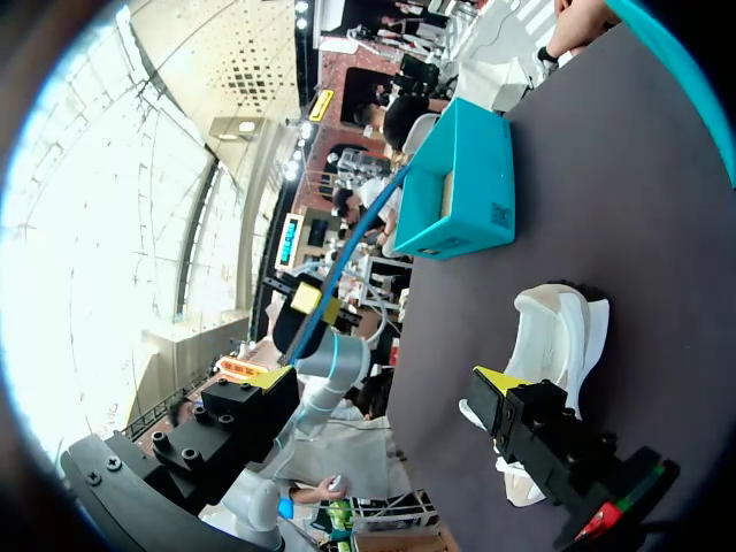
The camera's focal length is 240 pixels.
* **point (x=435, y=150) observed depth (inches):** 23.7
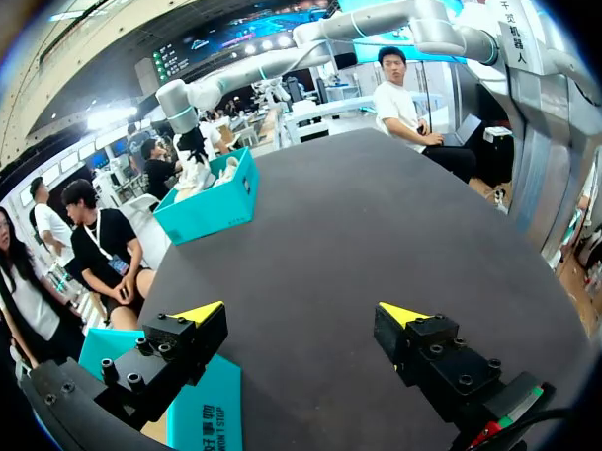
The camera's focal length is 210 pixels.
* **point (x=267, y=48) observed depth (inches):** 182.1
